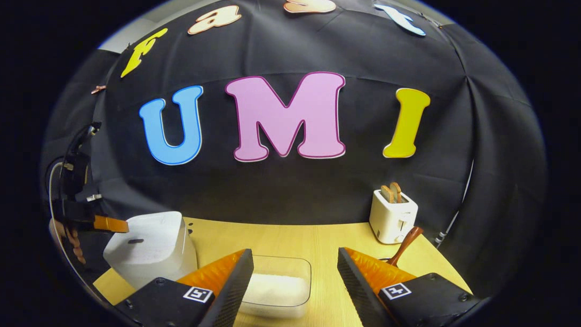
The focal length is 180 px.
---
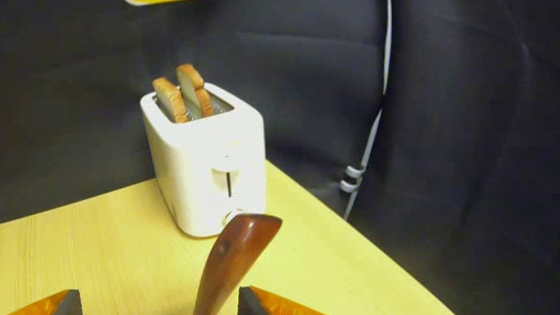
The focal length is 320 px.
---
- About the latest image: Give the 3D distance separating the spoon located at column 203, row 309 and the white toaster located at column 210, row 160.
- Around 20.3 cm
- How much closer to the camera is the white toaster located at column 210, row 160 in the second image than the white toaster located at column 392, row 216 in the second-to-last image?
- 11.9 cm
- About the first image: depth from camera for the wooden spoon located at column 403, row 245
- Around 27.5 cm
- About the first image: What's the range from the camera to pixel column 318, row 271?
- Around 39.6 cm
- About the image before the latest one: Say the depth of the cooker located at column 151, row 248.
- Around 22.1 cm
